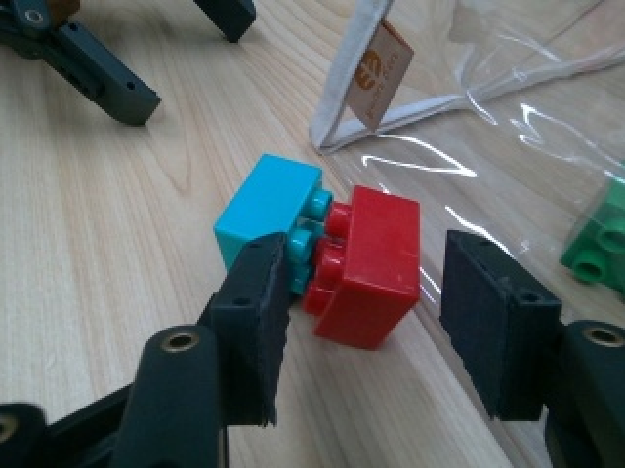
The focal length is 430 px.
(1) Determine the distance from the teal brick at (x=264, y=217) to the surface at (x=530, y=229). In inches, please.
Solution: Roughly 4.0 inches
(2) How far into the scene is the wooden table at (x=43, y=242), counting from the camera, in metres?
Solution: Roughly 0.150 metres
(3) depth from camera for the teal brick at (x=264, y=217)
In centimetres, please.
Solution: Roughly 9.6 centimetres
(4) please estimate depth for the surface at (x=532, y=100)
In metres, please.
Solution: Roughly 0.193 metres
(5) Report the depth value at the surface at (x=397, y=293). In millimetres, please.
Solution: Roughly 95 millimetres
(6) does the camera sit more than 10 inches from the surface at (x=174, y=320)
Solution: Nope
